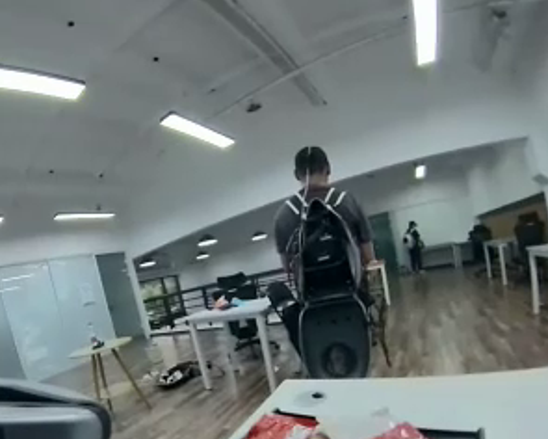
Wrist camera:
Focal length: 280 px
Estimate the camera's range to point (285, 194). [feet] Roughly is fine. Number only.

15

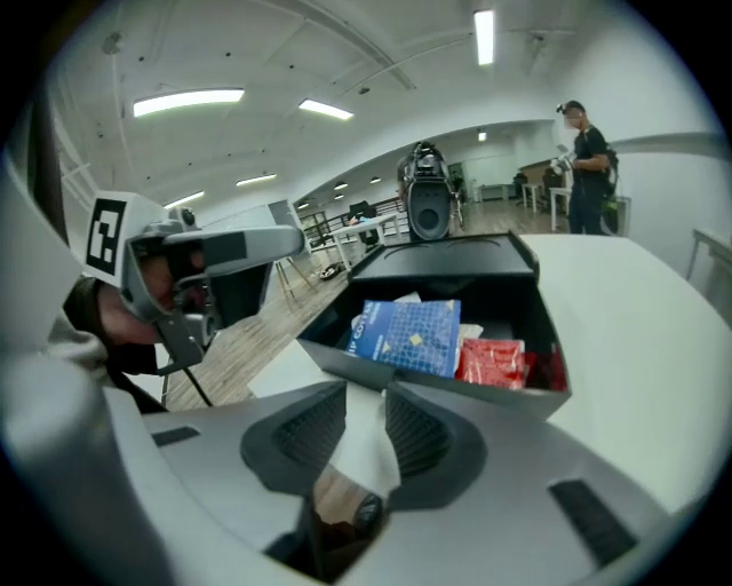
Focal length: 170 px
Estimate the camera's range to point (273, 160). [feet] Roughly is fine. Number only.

14

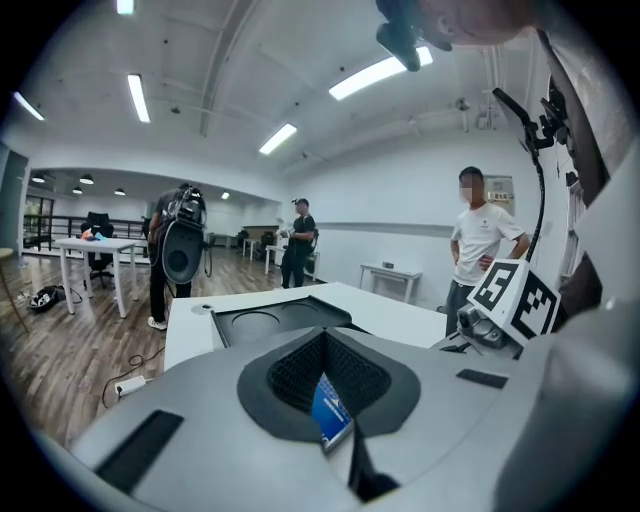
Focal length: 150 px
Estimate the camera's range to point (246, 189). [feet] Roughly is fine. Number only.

12

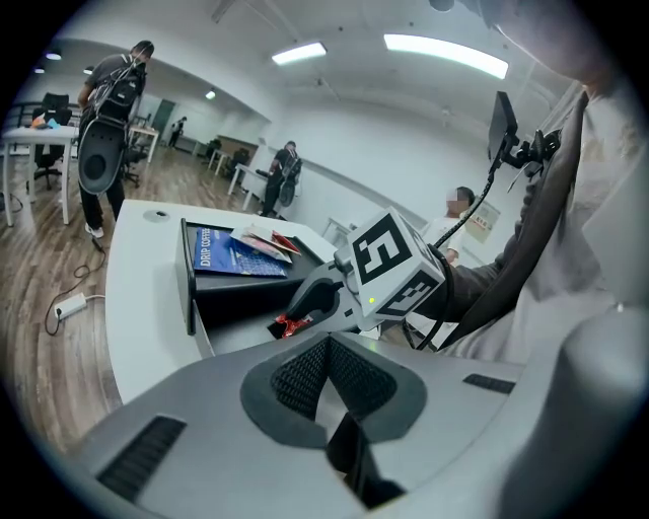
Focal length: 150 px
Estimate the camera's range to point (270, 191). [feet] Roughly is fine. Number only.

9

